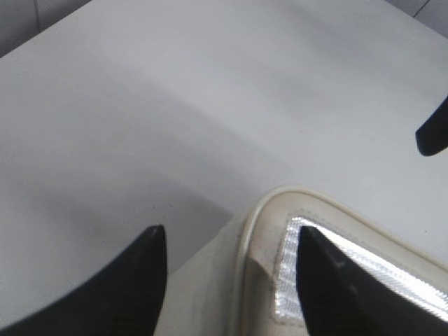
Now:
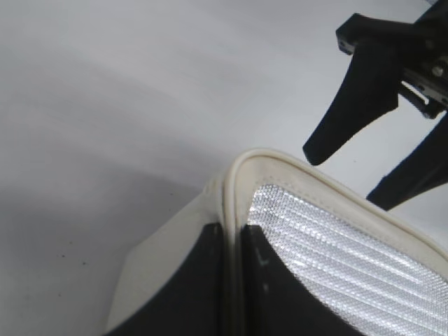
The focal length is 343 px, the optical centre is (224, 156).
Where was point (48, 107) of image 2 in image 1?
[152, 133]
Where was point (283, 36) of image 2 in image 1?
[358, 94]
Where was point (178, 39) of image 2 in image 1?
[262, 87]
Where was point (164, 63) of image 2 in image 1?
[249, 107]
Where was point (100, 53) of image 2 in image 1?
[197, 93]
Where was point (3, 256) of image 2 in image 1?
[103, 251]
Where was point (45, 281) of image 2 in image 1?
hidden
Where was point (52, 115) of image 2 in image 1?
[155, 139]
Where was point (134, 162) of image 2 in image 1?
[213, 190]
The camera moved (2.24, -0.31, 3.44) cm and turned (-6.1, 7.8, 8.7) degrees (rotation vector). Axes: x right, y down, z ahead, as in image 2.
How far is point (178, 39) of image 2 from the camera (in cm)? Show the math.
Match in image 1: (262, 87)
Lens distortion: small
Without the rotation = (262, 87) rotated by (6.1, -7.8, -8.7) degrees = (202, 47)
Shift in x = 202 - 178 = 24 px
Pixels from centre = 202 - 224 = -22 px
Depth = (focal length * move right - pixels from centre * move ahead) / shift = (343 * 2.24 - (-22) * 3.44) / 24 = (768.32 - (-75.68)) / 24 = 844 / 24 = 35.2 cm
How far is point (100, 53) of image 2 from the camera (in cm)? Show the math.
Match in image 1: (197, 93)
Lens distortion: small
Without the rotation = (197, 93) rotated by (6.1, -7.8, -8.7) degrees = (135, 61)
Shift in x = 135 - 100 = 35 px
Pixels from centre = 135 - 224 = -89 px
Depth = (focal length * move right - pixels from centre * move ahead) / shift = (343 * 2.24 - (-89) * 3.44) / 35 = (768.32 - (-306.16)) / 35 = 1074.48 / 35 = 30.7 cm
